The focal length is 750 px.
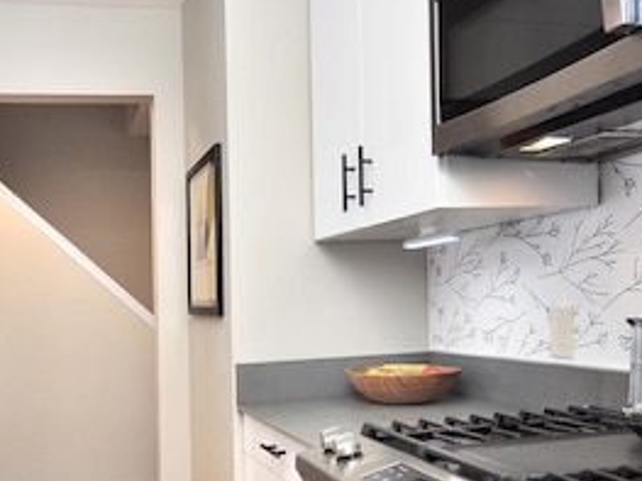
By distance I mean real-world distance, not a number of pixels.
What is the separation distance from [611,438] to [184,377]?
69.9 inches

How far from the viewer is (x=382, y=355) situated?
233 cm

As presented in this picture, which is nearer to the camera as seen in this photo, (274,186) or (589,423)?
(589,423)

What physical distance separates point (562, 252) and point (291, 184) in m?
0.80

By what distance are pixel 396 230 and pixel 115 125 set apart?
2.92m

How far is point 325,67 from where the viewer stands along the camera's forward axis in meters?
2.15

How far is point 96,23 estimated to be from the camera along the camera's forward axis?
2831mm

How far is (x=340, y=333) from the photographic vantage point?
2284 millimetres

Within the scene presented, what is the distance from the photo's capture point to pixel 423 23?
1605mm

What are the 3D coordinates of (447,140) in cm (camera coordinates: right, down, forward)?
(24, -19, 151)

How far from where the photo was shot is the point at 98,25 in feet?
9.29

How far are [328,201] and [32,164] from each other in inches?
114

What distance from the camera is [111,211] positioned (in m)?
4.51

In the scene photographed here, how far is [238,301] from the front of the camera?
2162mm

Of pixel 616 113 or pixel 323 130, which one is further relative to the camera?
pixel 323 130

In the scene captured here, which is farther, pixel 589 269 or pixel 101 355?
pixel 101 355

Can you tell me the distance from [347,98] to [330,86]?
14cm

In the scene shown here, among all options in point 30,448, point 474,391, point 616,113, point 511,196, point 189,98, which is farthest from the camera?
point 30,448

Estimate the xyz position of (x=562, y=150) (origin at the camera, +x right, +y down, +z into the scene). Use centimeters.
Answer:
(47, -18, 158)

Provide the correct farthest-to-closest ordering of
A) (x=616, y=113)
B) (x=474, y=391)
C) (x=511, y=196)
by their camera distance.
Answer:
(x=474, y=391) > (x=511, y=196) > (x=616, y=113)

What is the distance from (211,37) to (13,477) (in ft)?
7.87

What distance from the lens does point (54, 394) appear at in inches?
141

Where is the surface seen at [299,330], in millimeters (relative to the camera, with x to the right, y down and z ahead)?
(-74, 273, 2237)
